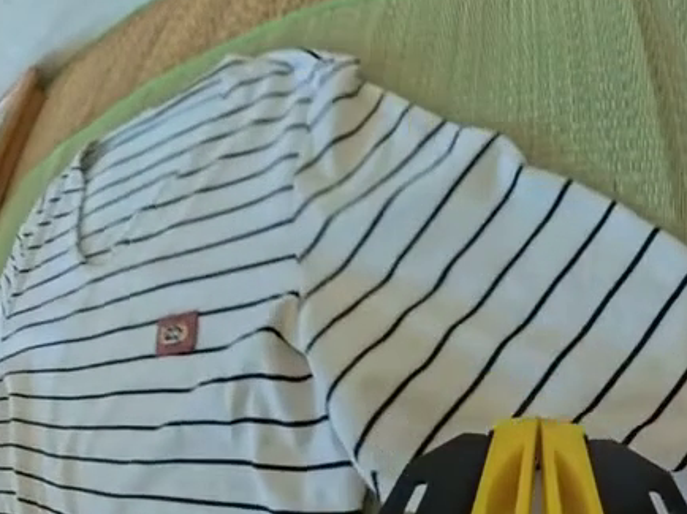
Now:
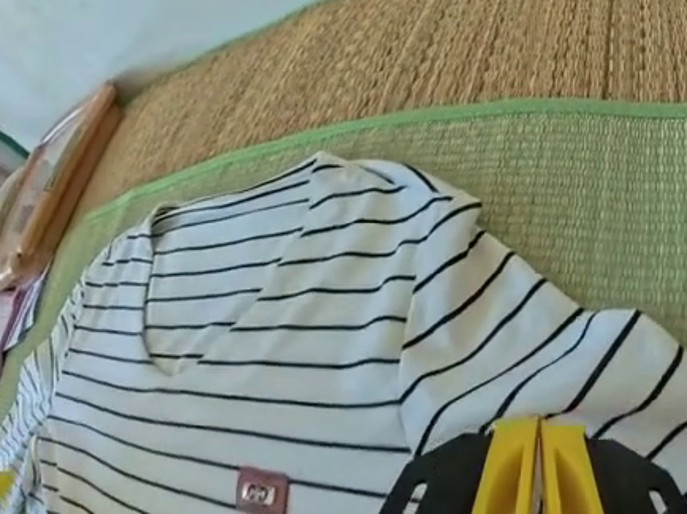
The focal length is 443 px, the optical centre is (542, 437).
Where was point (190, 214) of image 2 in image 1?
[117, 137]
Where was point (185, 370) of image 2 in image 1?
[115, 256]
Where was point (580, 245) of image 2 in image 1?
[442, 72]
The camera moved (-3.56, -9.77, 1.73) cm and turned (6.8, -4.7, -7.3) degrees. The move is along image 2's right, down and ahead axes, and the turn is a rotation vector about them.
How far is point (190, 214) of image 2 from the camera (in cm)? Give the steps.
Match in image 1: (117, 137)
Lens distortion: too large to triangulate
Estimated depth ~ 28.1 cm
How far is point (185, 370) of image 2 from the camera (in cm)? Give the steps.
Match in image 1: (115, 256)
Lens distortion: too large to triangulate
Estimated depth ~ 24.7 cm
